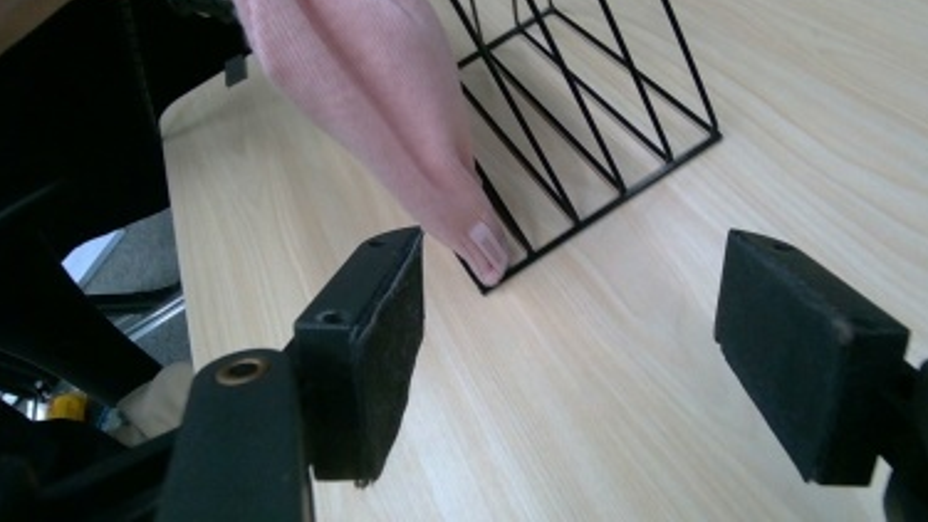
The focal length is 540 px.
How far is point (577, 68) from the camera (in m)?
0.375
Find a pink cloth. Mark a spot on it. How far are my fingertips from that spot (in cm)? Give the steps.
Where the fingertips would meet: at (561, 256), depth ≈ 11.2 cm
Pink cloth: at (340, 21), depth ≈ 20.0 cm
Ahead = object depth - fingertip depth = 20.0 - 11.2 = 8.8 cm
Right of the fingertips ≈ -7.5 cm
Down from the fingertips ≈ -8.3 cm
Straight-line distance = sqrt(ahead^2 + right^2 + down^2) = sqrt(8.8^2 + (-7.5)^2 + (-8.3)^2) = 14.2 cm
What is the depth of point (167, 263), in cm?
144.0
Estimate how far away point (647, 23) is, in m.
0.381
